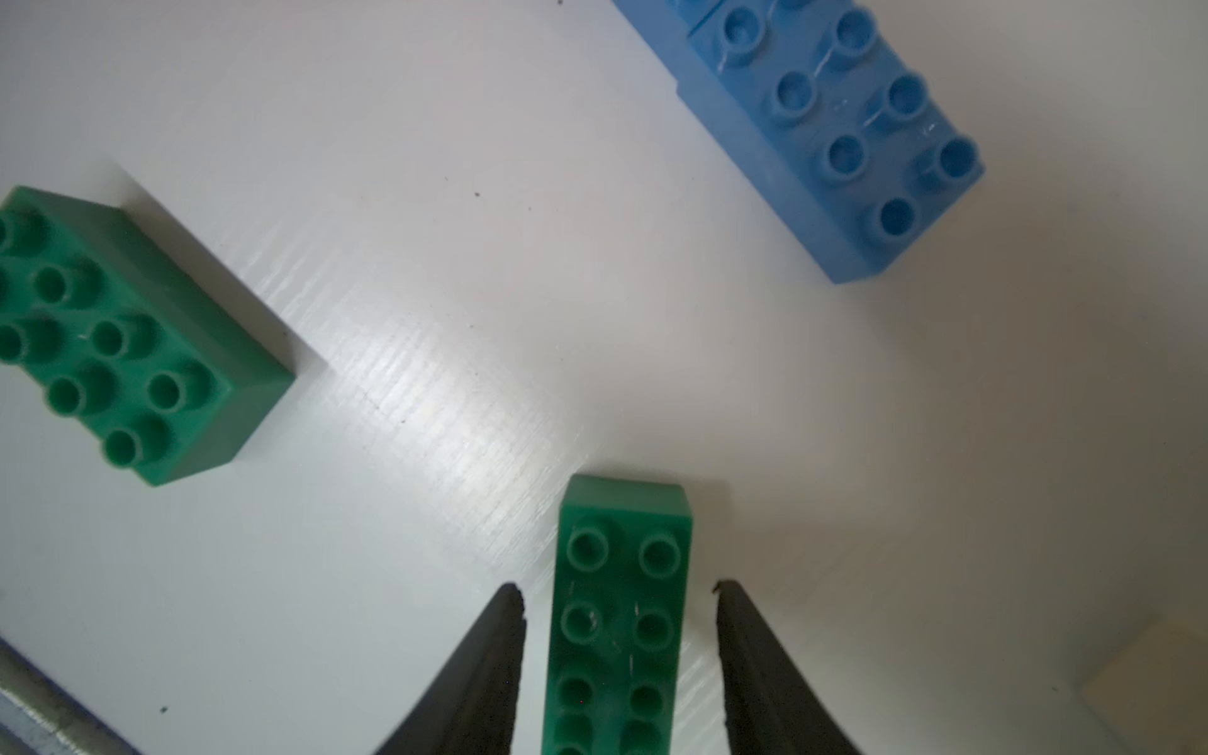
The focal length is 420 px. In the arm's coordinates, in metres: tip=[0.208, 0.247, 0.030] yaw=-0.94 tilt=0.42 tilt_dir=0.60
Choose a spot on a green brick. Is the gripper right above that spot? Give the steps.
Green brick: at (618, 627)
Going straight down, the gripper lands at: (612, 612)
Error right in the picture ≈ 0.001 m
Error up in the picture ≈ -0.003 m
Picture right, in the arm's axes = (cos(yaw), sin(yaw)) = (cos(-0.94), sin(-0.94)) = (0.590, -0.808)
Picture up, in the arm's axes = (-sin(yaw), cos(yaw)) = (0.808, 0.590)
Move = error right · picture right + error up · picture up = 0.001 · (0.590, -0.808) + (-0.003) · (0.808, 0.590) = (-0.002, -0.003) m
Goal = tip + move = (0.208, 0.247) + (-0.002, -0.003) = (0.206, 0.244) m
Distance to move = √((-0.002)² + (-0.003)²) = 0.004 m
Lined up (within 0.02 m)? 0.004 < 0.02, so yes
